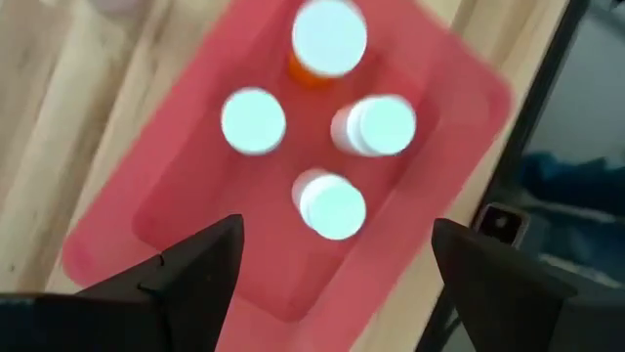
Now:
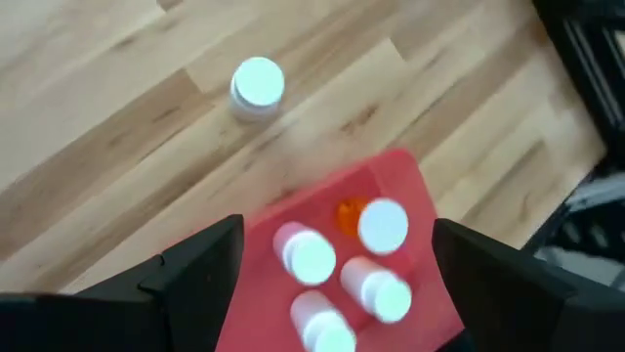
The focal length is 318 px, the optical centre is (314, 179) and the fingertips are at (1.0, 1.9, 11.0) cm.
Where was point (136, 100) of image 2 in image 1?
out of view
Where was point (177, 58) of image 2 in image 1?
out of view
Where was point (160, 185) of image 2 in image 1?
[74, 134]
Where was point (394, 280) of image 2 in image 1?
[377, 99]
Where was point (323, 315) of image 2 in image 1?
[318, 180]
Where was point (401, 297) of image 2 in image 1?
[396, 115]
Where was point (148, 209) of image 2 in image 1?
[79, 165]
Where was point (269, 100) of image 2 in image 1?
out of view
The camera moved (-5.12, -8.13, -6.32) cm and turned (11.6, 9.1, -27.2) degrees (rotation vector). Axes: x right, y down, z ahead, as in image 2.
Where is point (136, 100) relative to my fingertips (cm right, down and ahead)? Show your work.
In image 1: out of view, so can't triangulate
Depth by eye ≈ 26.8 cm
Right of the camera ≈ -15.2 cm
Down from the camera ≈ -6.7 cm
Offset = (right, down, depth) − fingertips = (-15.2, -6.7, 26.8) − (1.0, 1.9, 11.0) = (-16.2, -8.6, 15.8) cm
Between the fingers? no
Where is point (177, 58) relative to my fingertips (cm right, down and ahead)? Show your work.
In image 1: out of view, so can't triangulate
Depth by eye ≈ 27.6 cm
Right of the camera ≈ -12.1 cm
Down from the camera ≈ -10.6 cm
Offset = (right, down, depth) − fingertips = (-12.1, -10.6, 27.6) − (1.0, 1.9, 11.0) = (-13.1, -12.5, 16.6) cm
Between the fingers? no
